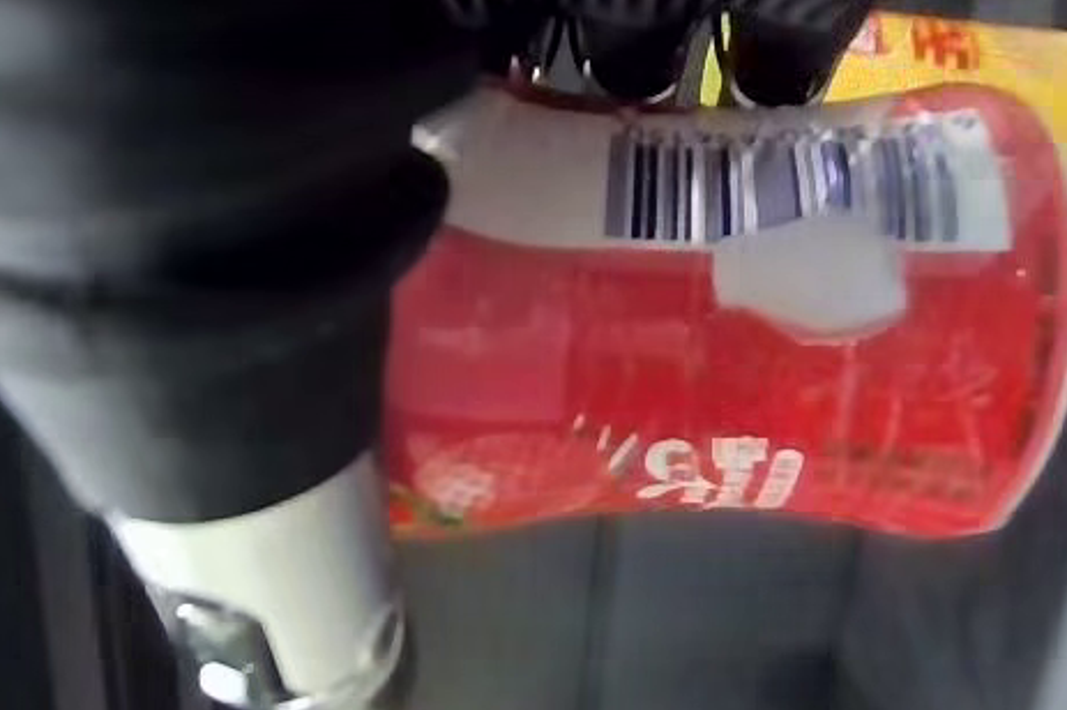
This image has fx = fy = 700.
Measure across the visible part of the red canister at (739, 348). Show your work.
Actual span ~ 5.1 cm
Edge pixels: (737, 510), (742, 113)
Span in pixels = sqrt((742 - 737)**2 + (510 - 113)**2) = 397 px
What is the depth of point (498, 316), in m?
0.08
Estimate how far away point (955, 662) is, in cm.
37.2
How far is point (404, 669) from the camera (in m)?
0.09
